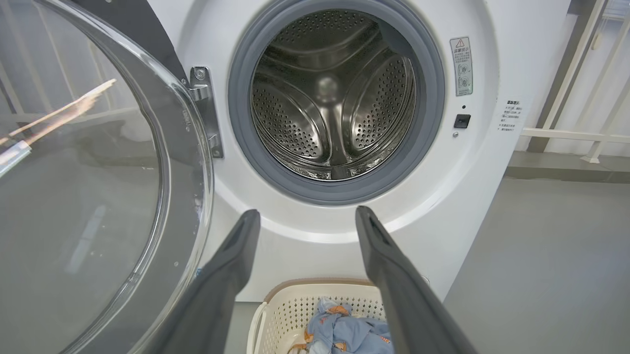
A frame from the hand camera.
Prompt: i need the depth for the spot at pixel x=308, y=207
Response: 17.8 inches.

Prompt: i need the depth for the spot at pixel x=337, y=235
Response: 18.6 inches.

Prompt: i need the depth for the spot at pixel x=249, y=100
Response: 14.2 inches.

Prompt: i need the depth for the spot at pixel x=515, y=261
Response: 27.9 inches.

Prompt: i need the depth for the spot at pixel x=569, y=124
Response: 46.9 inches.

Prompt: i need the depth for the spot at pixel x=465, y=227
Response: 17.7 inches.

